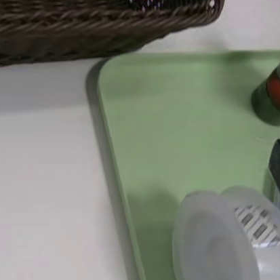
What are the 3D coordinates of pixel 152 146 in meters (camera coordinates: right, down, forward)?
(0.010, 0.006, 0.401)

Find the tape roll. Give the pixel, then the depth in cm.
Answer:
[239, 262], 27.9 cm

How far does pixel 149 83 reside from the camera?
16.91 inches

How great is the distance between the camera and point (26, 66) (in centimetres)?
39.5

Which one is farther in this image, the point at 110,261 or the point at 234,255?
the point at 110,261

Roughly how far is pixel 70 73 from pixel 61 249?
16.5 centimetres

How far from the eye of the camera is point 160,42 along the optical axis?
1.500 feet

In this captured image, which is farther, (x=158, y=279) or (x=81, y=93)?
(x=81, y=93)

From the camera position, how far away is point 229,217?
0.286 m

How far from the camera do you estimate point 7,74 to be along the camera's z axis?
386 mm

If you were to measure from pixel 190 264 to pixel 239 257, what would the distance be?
0.061 m

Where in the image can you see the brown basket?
(8, 29)

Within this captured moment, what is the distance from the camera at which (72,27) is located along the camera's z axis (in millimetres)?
307

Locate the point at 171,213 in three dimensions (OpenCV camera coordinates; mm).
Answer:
(26, 63, 377)

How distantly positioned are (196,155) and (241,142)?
5.1cm

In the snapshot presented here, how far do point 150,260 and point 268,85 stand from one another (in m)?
0.202

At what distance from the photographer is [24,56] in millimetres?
372

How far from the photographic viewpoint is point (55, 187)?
35.4cm

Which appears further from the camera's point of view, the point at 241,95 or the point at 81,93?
the point at 241,95
